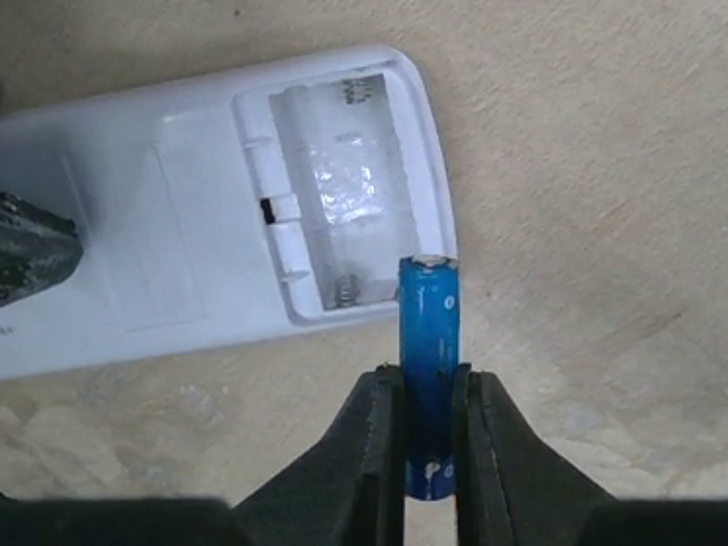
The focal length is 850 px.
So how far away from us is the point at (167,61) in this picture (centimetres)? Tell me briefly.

Roughly 17.4 cm.

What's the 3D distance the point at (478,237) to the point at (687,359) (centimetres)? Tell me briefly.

roughly 5.5 cm

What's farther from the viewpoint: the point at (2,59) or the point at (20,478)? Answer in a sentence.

The point at (20,478) sits farther back.

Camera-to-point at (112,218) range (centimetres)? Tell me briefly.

Around 17.0 cm.

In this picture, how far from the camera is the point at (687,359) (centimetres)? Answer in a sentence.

It's 18.5 cm away.

